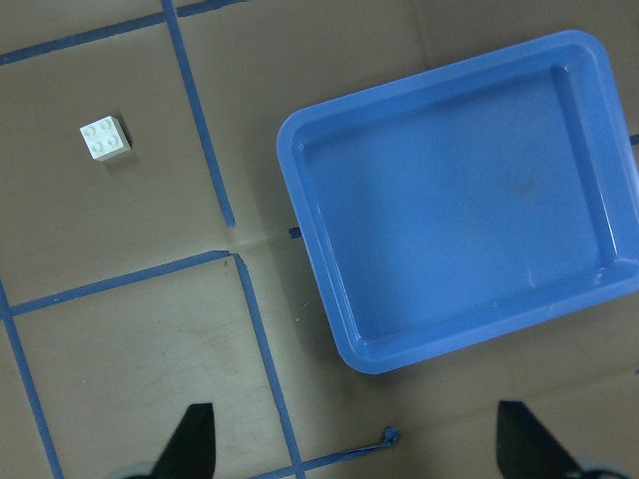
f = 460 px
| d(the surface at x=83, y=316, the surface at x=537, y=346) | 472 millimetres |
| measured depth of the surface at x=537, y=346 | 490 millimetres |
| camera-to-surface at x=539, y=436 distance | 121 millimetres |
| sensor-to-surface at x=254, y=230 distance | 471 millimetres |
